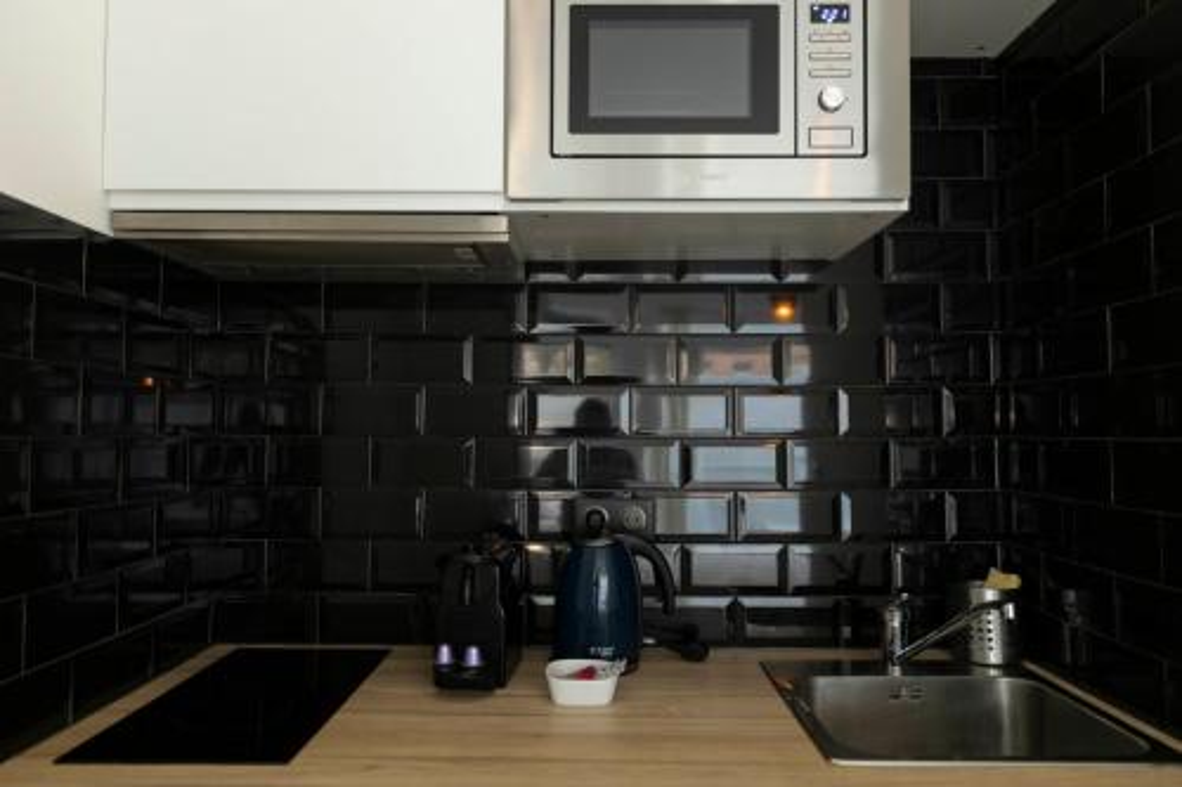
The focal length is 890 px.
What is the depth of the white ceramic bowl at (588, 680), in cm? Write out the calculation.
Edge pixels: (545, 674), (621, 674)
Actual size: about 11.7 cm
Apparent size = 621 - 545 = 76 px
Distance from the camera = focal length * actual size / apparent size = 890 * 11.7 / 76 = 137.0 cm
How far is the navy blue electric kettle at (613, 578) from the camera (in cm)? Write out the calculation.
Edge pixels: (602, 507), (602, 659)
Actual size: about 26.0 cm
Apparent size = 659 - 507 = 152 px
Distance from the camera = focal length * actual size / apparent size = 890 * 26.0 / 152 = 152.2 cm
